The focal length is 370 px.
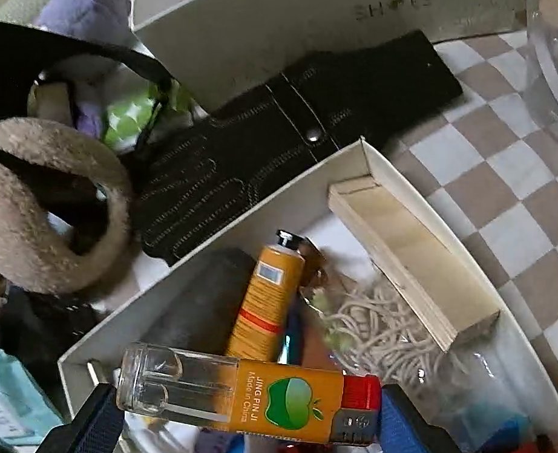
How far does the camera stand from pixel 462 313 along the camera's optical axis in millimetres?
156

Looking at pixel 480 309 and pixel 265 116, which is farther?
pixel 265 116

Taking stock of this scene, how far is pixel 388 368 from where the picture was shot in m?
0.161

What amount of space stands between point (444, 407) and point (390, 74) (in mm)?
217

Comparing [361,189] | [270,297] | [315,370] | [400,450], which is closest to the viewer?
[400,450]

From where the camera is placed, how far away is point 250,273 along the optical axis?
22.4 centimetres

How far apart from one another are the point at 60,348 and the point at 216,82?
25.7 cm

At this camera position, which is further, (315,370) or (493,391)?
(493,391)

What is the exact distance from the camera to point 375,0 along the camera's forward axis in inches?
9.44

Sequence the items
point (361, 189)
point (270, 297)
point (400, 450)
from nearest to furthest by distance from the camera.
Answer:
point (400, 450)
point (270, 297)
point (361, 189)

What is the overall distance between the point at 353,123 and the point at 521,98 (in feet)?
0.479

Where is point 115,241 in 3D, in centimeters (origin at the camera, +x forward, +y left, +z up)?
(28.5, 13.3, -0.9)

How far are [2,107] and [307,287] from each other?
293 mm

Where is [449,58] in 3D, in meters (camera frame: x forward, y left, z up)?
(0.272, -0.145, 0.147)

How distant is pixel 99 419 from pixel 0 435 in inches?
12.78

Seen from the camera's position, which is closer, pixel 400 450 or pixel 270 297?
pixel 400 450

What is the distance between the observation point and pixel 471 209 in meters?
0.224

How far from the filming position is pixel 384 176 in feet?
0.723

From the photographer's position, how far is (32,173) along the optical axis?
0.270m

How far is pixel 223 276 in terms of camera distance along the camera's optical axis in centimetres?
21.8

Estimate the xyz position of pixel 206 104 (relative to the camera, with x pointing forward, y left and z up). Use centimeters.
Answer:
(30.9, 6.0, 10.8)

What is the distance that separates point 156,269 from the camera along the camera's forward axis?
0.957 feet

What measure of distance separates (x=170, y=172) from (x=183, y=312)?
132 mm
